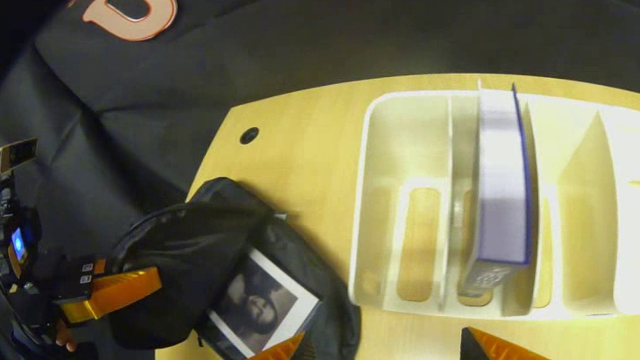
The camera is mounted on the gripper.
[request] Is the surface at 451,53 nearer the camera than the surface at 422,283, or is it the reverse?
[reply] The surface at 422,283
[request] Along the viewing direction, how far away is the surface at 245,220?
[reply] 35.7 cm
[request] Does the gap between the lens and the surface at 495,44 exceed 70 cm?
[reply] No
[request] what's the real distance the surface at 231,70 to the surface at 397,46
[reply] 36.3 cm
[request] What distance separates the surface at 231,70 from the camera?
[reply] 58.8 cm
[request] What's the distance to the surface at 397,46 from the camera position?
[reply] 44.6 cm
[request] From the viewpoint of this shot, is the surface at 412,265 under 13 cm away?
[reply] No
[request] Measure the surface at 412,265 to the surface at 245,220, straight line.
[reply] 22.6 cm
